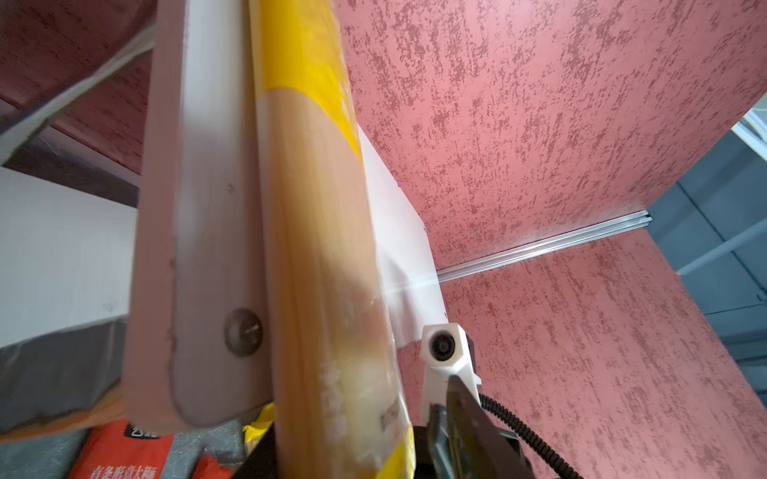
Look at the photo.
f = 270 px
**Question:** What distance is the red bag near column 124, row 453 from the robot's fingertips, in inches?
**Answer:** 14.4

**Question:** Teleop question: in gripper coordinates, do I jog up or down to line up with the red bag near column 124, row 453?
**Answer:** down

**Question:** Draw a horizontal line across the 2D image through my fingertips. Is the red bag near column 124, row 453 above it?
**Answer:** no

